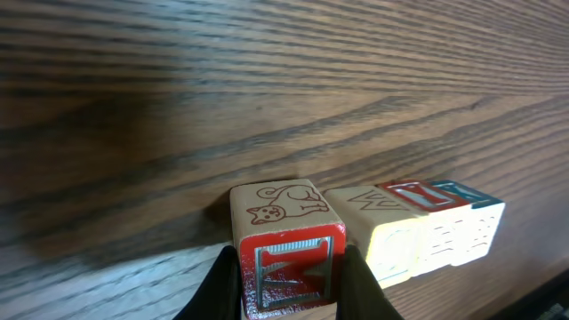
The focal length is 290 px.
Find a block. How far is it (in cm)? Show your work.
Location: (289, 229)
Opposite edges: (238, 253), (345, 238)
Span in pixels = sqrt((345 - 238)^2 + (253 - 238)^2) = 108 px
True span: about 3.0 cm
Depth = focal length * true span / span in pixels = 290 * 3.0 / 108 = 8.1 cm
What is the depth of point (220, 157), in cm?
9.6
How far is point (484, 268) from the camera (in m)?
0.229
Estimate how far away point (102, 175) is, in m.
0.081
